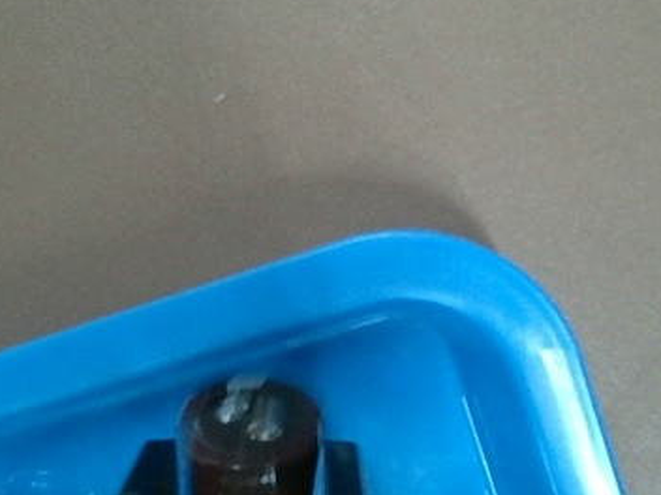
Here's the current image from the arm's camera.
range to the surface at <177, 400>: 17.9 centimeters.
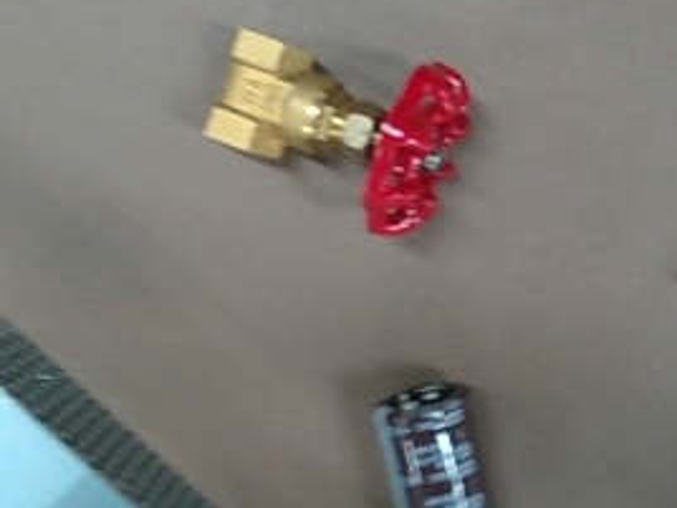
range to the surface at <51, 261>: 32.2 centimeters.
